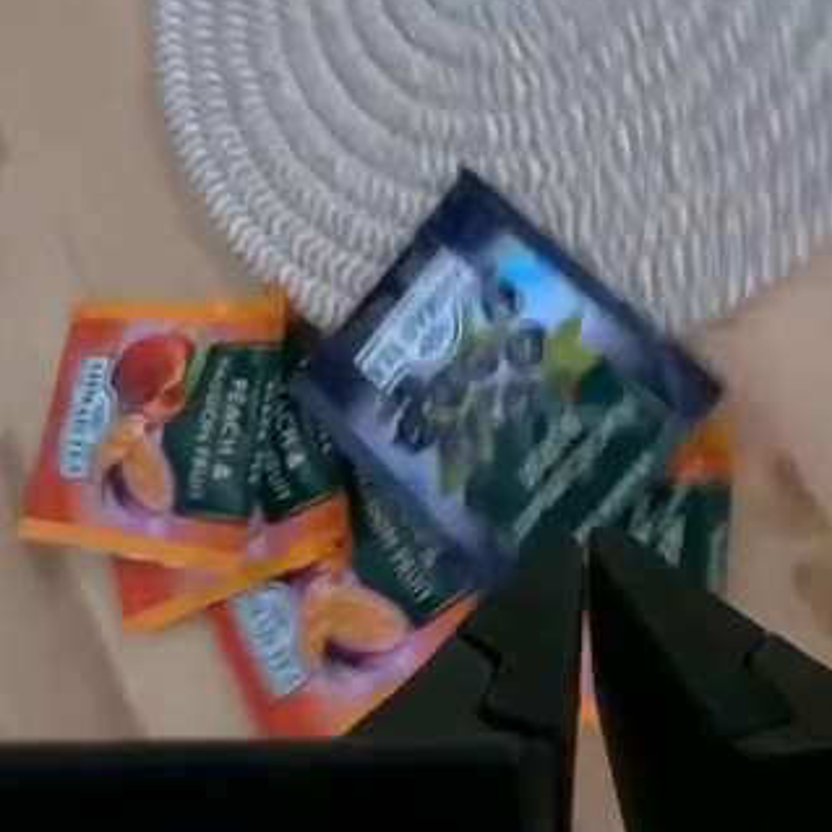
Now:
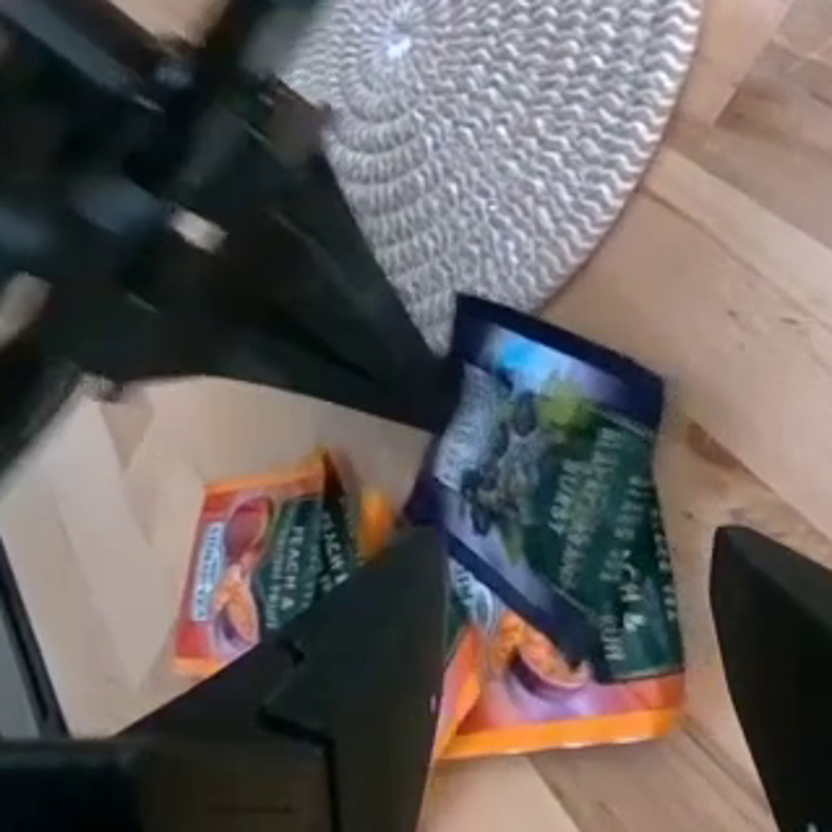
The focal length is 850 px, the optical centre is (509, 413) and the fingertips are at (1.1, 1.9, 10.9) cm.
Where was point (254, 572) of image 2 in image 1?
[167, 428]
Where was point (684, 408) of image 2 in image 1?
[781, 442]
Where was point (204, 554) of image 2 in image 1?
[81, 395]
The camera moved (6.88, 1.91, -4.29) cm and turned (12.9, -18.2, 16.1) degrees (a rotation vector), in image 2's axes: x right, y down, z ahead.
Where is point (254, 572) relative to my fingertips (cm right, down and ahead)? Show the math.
In image 1: (167, 428)
Lens distortion: small
With the camera's turn undone = (167, 428) rotated by (-12.9, 18.2, -16.1) degrees = (487, 670)
Parallax in x = 487 - 254 = 233 px
Pixels from centre = 487 - 509 = -22 px
Depth = (focal length * move right - pixels from centre * move ahead) / parallax = (850 * 6.88 - (-22) * (-4.29)) / 233 = (5848 - 94.38) / 233 = 5753.62 / 233 = 24.7 cm
Right of the camera = (x - centre x) * depth / focal length = (254 - 509) * 24.7 / 850 = -7.4 cm
Down from the camera = (y - centre y) * depth / focal length = (572 - 413) * 24.7 / 850 = 4.6 cm
From the fingertips = (right, down, depth) - fingertips = (-7.4, 4.6, 24.7) - (1.1, 1.9, 10.9) = (-8.5, 2.7, 13.8) cm
Would the fingertips close on that exact spot? no
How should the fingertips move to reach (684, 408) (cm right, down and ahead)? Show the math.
In image 1: (781, 442)
Lens distortion: small
With the camera's turn undone = (781, 442) rotated by (-12.9, 18.2, -16.1) degrees = (1162, 523)
Parallax in x = 1162 - 684 = 478 px
Pixels from centre = 1162 - 509 = 653 px
Depth = (focal length * move right - pixels from centre * move ahead) / parallax = (850 * 6.88 - 653 * (-4.29)) / 478 = (5848 - (-2801.37)) / 478 = 8649.37 / 478 = 18.1 cm
Right of the camera = (x - centre x) * depth / focal length = (684 - 509) * 18.1 / 850 = 3.7 cm
Down from the camera = (y - centre y) * depth / focal length = (408 - 413) * 18.1 / 850 = -0.1 cm
From the fingertips = (right, down, depth) - fingertips = (3.7, -0.1, 18.1) - (1.1, 1.9, 10.9) = (2.6, -2.0, 7.2) cm
Would the fingertips close on that exact spot? no
